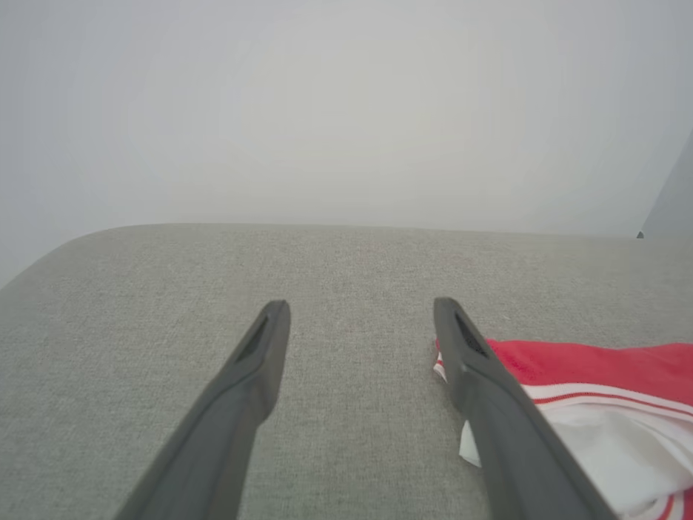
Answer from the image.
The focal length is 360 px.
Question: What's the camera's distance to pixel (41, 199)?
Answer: 610 mm

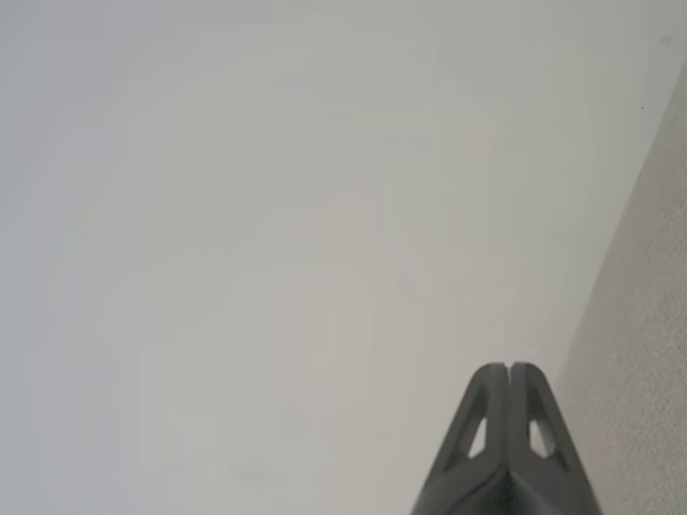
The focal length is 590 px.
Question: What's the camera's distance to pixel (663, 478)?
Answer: 237 mm

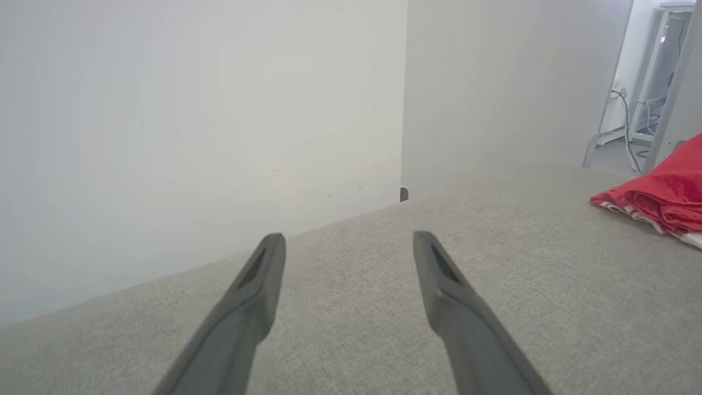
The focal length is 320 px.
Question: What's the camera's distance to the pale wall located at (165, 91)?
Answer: 383 mm

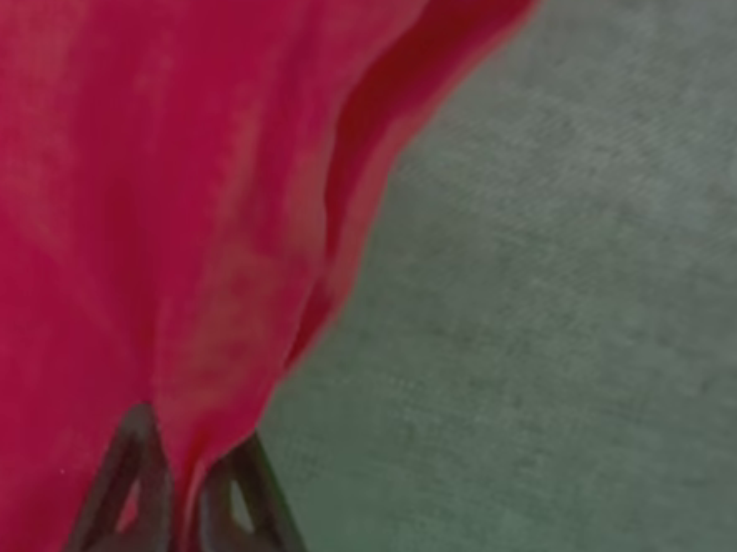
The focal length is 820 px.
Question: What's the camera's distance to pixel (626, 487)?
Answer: 118 mm

